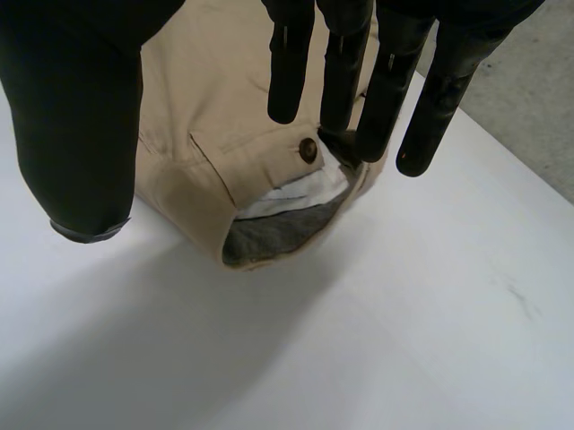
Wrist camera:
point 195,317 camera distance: 16.9 centimetres.
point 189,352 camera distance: 15.8 centimetres.
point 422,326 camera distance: 23.5 centimetres.
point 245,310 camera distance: 18.4 centimetres.
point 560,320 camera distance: 32.0 centimetres.
